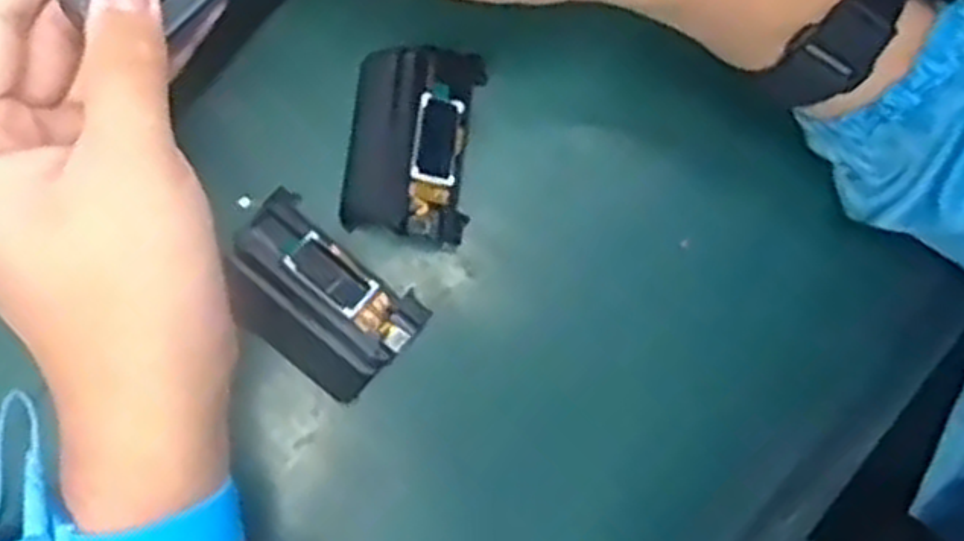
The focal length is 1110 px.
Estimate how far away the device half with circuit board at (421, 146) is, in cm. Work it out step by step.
Endpoints: (429, 45), (401, 237)
Actual size ~ 7.2 cm
Size in the image = sqrt((429 - 401)**2 + (237 - 45)**2) = 194 px
Distance from the camera = focal length * actual size / size in the image = 1110 * 7.2 / 194 = 41.2 cm
